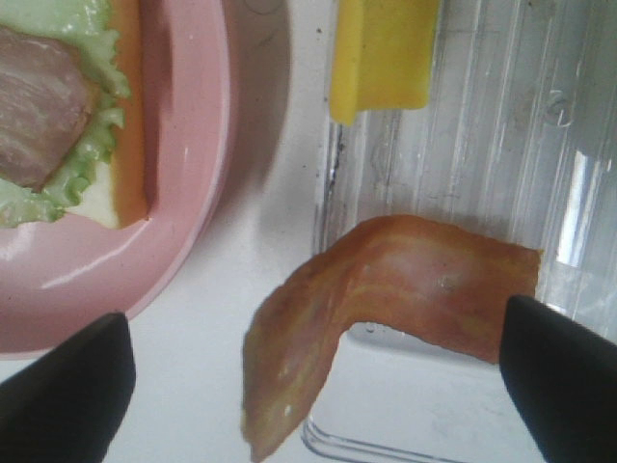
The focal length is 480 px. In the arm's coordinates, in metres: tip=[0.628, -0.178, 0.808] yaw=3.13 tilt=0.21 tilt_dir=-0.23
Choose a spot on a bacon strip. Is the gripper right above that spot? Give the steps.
Bacon strip: pixel (431, 280)
Going straight down, the gripper lands at: (309, 338)
Offset right in the image ≈ 0.032 m
Offset up in the image ≈ -0.001 m
Image right, in the arm's axes = (cos(yaw), sin(yaw)) = (cos(3.13), sin(3.13)) = (-1.000, 0.012)
Image up, in the arm's axes = (-sin(yaw), cos(yaw)) = (-0.012, -1.000)
Move = offset right * image right + offset up * image up = 0.032 * (-1.000, 0.012) + (-0.001) * (-0.012, -1.000) = (-0.032, 0.001) m
New position = tip + move = (0.628, -0.178) + (-0.032, 0.001) = (0.596, -0.177) m
Distance to move = sqrt((-0.032)^2 + 0.001^2) = 0.032 m
Lined up (within 0.02 m)? 0.032 >= 0.02, so no
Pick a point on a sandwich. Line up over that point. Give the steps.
Sandwich: pixel (71, 111)
Going straight down, the gripper lands at: (309, 338)
Offset right in the image ≈ -0.081 m
Offset up in the image ≈ 0.049 m
Image right, in the arm's axes = (cos(yaw), sin(yaw)) = (cos(3.13), sin(3.13)) = (-1.000, 0.012)
Image up, in the arm's axes = (-sin(yaw), cos(yaw)) = (-0.012, -1.000)
Move = offset right * image right + offset up * image up = -0.081 * (-1.000, 0.012) + 0.049 * (-0.012, -1.000) = (0.080, -0.050) m
New position = tip + move = (0.628, -0.178) + (0.080, -0.050) = (0.708, -0.228) m
Distance to move = sqrt(0.080^2 + (-0.050)^2) = 0.094 m
Lined up before moving (within 0.02 m)? 0.094 >= 0.02, so no
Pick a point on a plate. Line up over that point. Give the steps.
Plate: pixel (69, 270)
Going straight down, the gripper lands at: (309, 338)
Offset right in the image ≈ -0.106 m
Offset up in the image ≈ -0.016 m (as if seen from straight overhead; perspective puts the point's pixel above the landing spot)
Image right, in the arm's axes = (cos(yaw), sin(yaw)) = (cos(3.13), sin(3.13)) = (-1.000, 0.012)
Image up, in the arm's axes = (-sin(yaw), cos(yaw)) = (-0.012, -1.000)
Move = offset right * image right + offset up * image up = -0.106 * (-1.000, 0.012) + (-0.016) * (-0.012, -1.000) = (0.106, 0.015) m
New position = tip + move = (0.628, -0.178) + (0.106, 0.015) = (0.734, -0.163) m
Distance to move = sqrt(0.106^2 + 0.015^2) = 0.107 m
Lined up before moving (within 0.02 m)? 0.107 >= 0.02, so no
